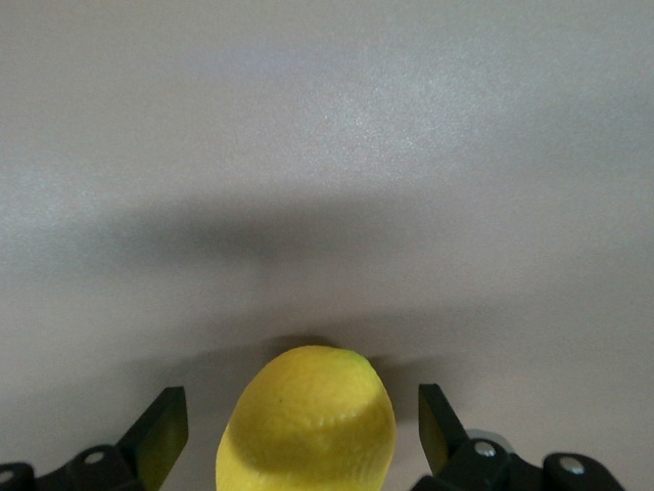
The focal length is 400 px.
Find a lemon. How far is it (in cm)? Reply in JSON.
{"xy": [312, 423], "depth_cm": 13.4}
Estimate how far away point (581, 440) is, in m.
0.187
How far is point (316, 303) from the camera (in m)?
0.174
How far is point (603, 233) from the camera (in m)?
0.168
